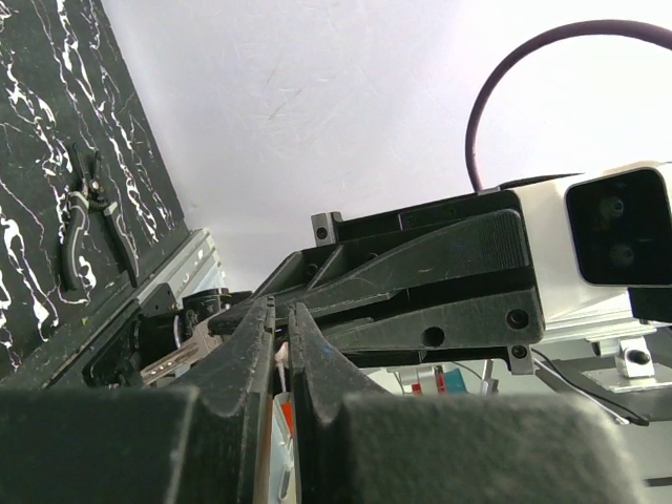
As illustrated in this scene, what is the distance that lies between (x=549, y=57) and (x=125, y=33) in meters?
0.589

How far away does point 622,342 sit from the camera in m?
0.770

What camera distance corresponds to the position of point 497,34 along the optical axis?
2.053ft

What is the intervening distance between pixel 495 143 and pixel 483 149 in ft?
0.057

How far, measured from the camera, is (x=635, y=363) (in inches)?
30.03

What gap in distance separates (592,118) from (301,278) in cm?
61.8

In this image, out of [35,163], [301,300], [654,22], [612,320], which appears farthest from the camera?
[612,320]

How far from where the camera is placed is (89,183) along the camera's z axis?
0.475m

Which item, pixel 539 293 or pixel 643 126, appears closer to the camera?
pixel 539 293

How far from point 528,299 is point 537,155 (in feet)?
1.877

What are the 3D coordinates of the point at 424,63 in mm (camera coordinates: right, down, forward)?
(120, -260, 642)

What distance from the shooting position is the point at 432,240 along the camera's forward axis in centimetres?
18.1

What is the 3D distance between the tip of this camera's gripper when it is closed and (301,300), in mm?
19

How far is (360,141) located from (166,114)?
11.84 inches

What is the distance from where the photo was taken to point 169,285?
60.0 centimetres

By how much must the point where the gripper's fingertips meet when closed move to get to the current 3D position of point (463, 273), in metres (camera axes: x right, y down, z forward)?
(0.067, -0.011, 0.033)

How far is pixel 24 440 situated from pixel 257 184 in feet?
2.323

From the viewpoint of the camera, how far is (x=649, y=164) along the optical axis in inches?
6.61

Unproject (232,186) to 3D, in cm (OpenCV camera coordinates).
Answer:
(-16.8, -10.6, 72.2)

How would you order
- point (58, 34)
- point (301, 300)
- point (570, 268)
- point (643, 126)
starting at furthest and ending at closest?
point (643, 126) → point (58, 34) → point (570, 268) → point (301, 300)

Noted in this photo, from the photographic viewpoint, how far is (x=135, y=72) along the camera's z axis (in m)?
0.641

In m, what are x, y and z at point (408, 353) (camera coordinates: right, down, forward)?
(0.030, 0.042, 0.193)

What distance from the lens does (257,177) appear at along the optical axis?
715mm

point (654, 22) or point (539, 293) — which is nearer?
point (539, 293)

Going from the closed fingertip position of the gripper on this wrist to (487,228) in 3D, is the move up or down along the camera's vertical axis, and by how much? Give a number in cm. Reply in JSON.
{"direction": "up", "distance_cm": 2.8}

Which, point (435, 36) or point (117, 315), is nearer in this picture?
point (117, 315)

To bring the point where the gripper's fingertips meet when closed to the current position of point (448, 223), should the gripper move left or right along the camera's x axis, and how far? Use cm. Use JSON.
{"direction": "right", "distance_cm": 6.4}
